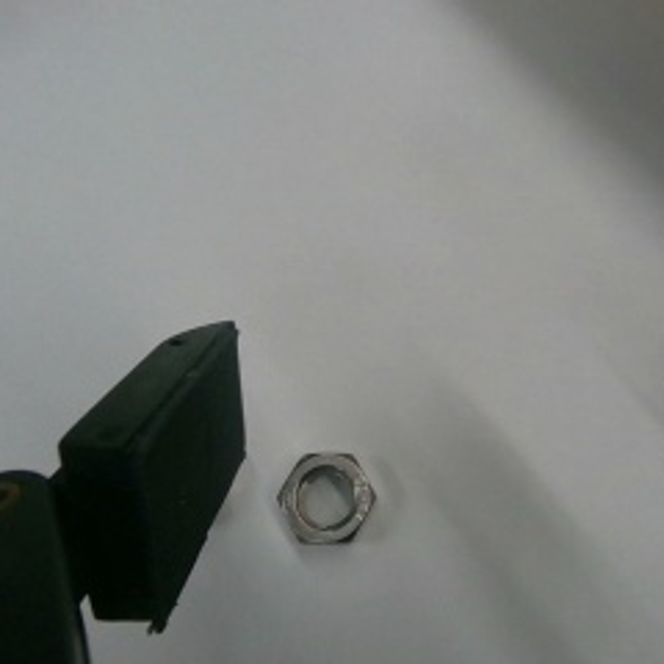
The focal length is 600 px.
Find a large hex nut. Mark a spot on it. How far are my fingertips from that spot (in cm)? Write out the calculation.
Where the fingertips would meet: at (450, 366), depth ≈ 11.2 cm
Large hex nut: at (327, 463), depth ≈ 14.3 cm
Forward = object depth - fingertip depth = 14.3 - 11.2 = 3.1 cm
Right of the fingertips ≈ -2.7 cm
Down from the fingertips ≈ 2.5 cm
Distance = √(forward² + right² + down²) = √(3.1² + (-2.7)² + 2.5²) = 4.8 cm
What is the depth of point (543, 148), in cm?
19.0
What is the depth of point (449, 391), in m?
0.16
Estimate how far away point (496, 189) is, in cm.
18.4
